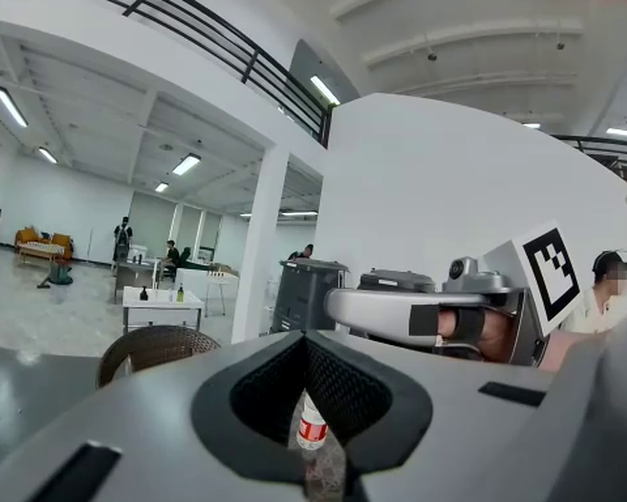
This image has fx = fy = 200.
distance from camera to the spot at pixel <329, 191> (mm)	2680
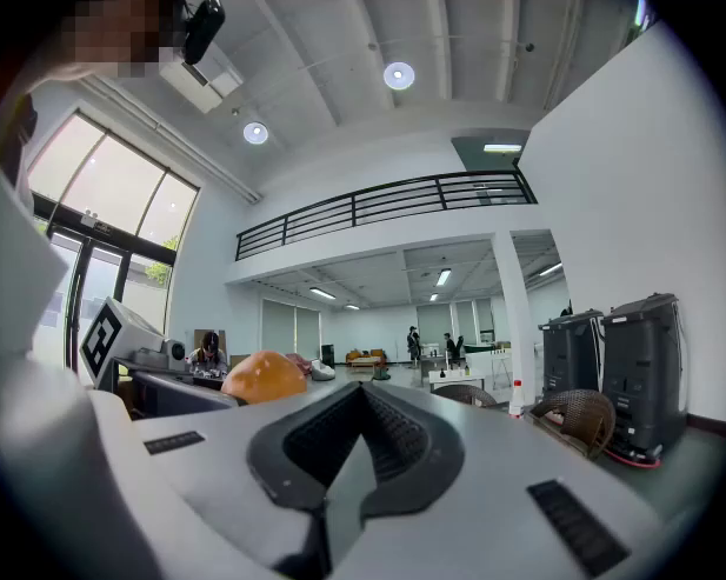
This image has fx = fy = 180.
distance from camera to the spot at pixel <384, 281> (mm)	4585
